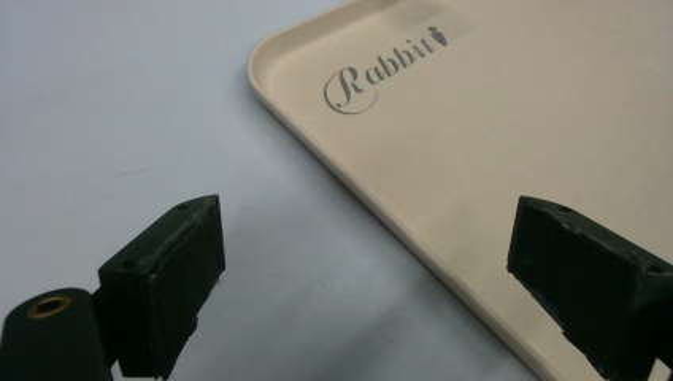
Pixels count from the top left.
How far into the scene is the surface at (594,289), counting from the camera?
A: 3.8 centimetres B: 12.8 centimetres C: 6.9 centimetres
C
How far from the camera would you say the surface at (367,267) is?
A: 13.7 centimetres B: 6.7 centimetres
A
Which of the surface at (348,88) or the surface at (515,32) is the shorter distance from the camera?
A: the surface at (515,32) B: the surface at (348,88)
B
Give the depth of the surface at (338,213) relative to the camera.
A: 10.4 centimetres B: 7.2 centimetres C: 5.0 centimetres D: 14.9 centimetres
D
